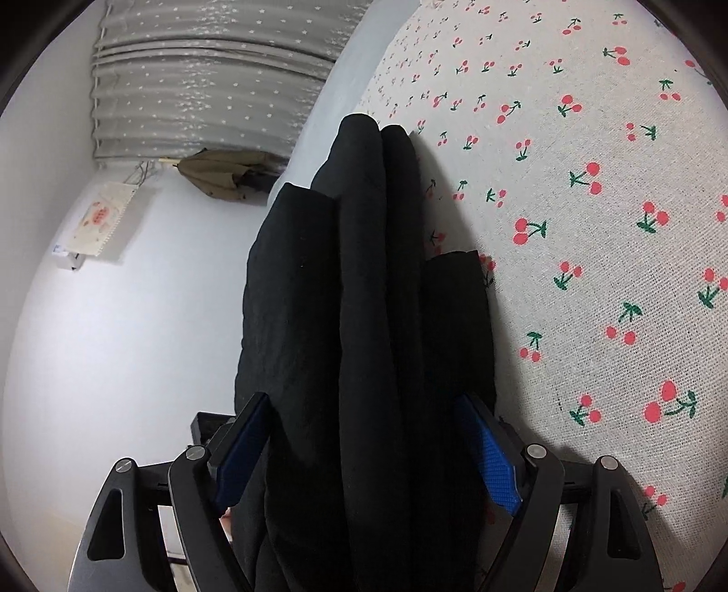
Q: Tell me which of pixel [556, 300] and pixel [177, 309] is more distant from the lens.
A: pixel [177, 309]
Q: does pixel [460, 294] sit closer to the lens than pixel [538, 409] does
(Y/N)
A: N
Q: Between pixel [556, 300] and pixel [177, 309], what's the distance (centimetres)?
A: 217.5
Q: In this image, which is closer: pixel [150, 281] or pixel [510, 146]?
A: pixel [510, 146]
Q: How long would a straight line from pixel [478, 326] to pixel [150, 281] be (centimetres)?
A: 234.9
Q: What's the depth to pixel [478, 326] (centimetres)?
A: 11.1
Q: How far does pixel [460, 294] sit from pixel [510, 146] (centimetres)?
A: 7.8
